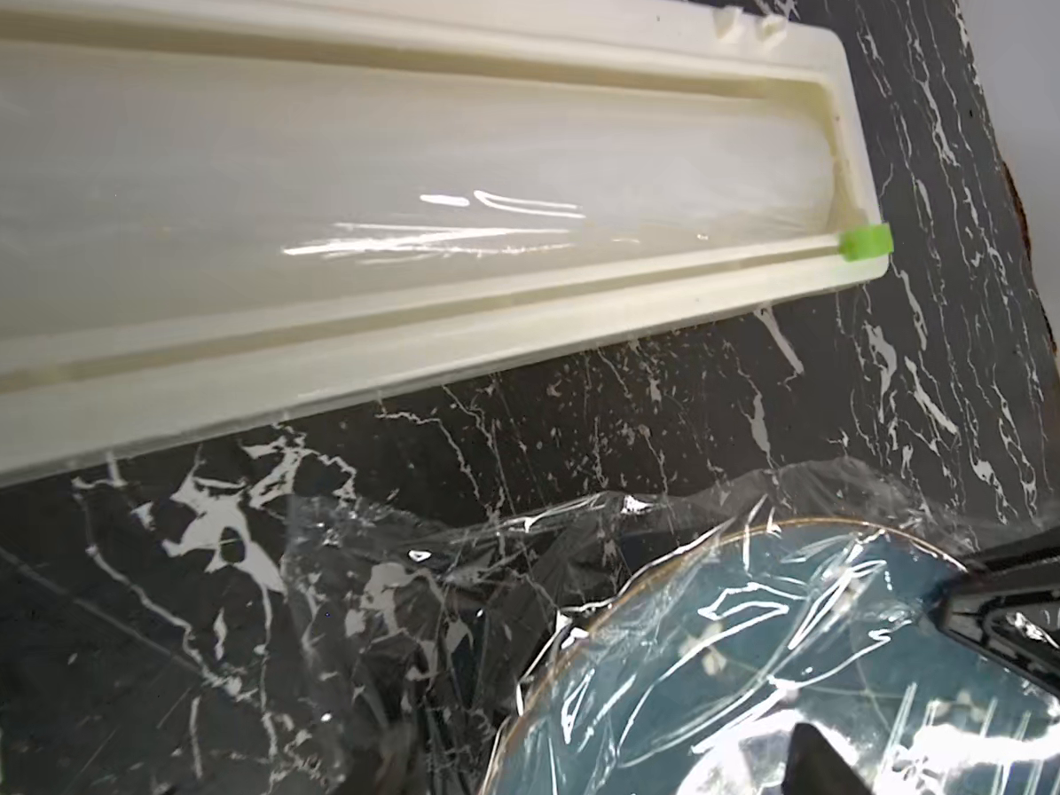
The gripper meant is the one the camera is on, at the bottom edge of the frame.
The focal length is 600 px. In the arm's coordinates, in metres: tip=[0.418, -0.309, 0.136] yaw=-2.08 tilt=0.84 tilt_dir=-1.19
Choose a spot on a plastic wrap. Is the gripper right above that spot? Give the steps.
Plastic wrap: pixel (603, 649)
Where the gripper would land: (393, 639)
Offset right in the image ≈ 0.031 m
Offset up in the image ≈ 0.005 m
Image right, in the arm's axes = (cos(yaw), sin(yaw)) = (cos(-2.08), sin(-2.08)) = (-0.487, -0.873)
Image up, in the arm's axes = (-sin(yaw), cos(yaw)) = (0.873, -0.487)
Move = offset right × image right + offset up × image up = 0.031 × (-0.487, -0.873) + 0.005 × (0.873, -0.487) = (-0.011, -0.029) m
Target = tip + move = (0.418, -0.309) + (-0.011, -0.029) = (0.407, -0.338) m
Distance to move = √((-0.011)² + (-0.029)²) = 0.031 m
Lined up (within 0.02 m)? 0.031 ≥ 0.02, so no
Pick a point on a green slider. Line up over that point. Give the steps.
Green slider: pixel (864, 242)
Where the gripper would land: (393, 639)
Offset right in the image ≈ 0.134 m
Offset up in the image ≈ 0.127 m
Image right, in the arm's axes = (cos(yaw), sin(yaw)) = (cos(-2.08), sin(-2.08)) = (-0.487, -0.873)
Image up, in the arm's axes = (-sin(yaw), cos(yaw)) = (0.873, -0.487)
Move = offset right × image right + offset up × image up = 0.134 × (-0.487, -0.873) + 0.127 × (0.873, -0.487) = (0.046, -0.179) m
Target = tip + move = (0.418, -0.309) + (0.046, -0.179) = (0.464, -0.488) m
Distance to move = √(0.046² + (-0.179)²) = 0.185 m
Lined up before moving (within 0.02 m)? 0.185 ≥ 0.02, so no
